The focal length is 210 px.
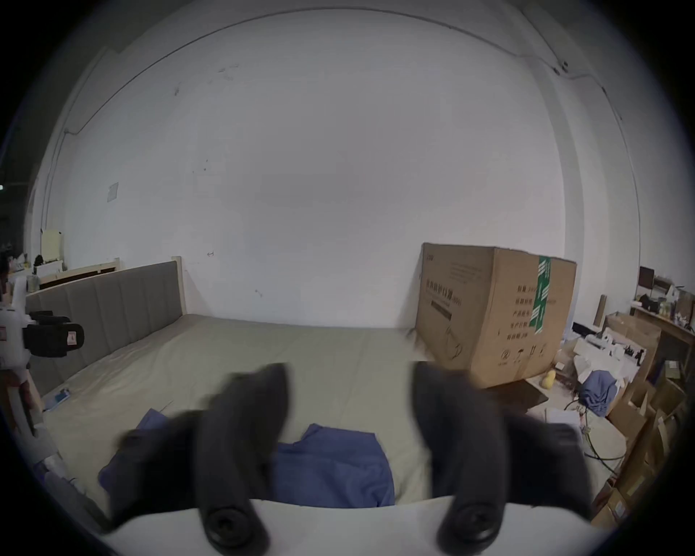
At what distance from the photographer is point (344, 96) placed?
92.9 centimetres

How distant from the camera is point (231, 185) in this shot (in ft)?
3.337

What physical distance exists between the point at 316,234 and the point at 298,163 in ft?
1.380

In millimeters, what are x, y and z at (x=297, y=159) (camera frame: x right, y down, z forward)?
(-277, -660, 1005)

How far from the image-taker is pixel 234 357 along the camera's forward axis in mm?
727

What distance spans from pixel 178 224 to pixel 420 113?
169.8 centimetres

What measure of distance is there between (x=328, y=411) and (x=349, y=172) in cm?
108.6

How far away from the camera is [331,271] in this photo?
1.118 metres

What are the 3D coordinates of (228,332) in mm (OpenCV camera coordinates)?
(-622, 281, 941)

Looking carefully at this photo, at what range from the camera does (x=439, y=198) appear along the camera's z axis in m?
1.048

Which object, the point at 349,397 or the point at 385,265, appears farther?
the point at 385,265

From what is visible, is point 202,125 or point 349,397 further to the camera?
point 202,125

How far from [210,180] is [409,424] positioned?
1530 mm

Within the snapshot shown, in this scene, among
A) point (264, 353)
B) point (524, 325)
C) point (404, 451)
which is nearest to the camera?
point (404, 451)

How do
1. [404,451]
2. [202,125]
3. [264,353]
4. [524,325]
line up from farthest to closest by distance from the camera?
[202,125] → [264,353] → [524,325] → [404,451]

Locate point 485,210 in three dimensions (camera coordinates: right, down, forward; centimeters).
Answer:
(86.2, -42.5, 105.0)

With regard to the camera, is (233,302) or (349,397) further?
(233,302)

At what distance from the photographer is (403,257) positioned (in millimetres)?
1111

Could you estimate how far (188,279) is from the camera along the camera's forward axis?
1.104 m

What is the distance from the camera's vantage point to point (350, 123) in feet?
3.176

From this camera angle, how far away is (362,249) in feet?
3.613

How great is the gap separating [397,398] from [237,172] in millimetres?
1363

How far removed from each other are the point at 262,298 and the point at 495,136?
1.874 meters
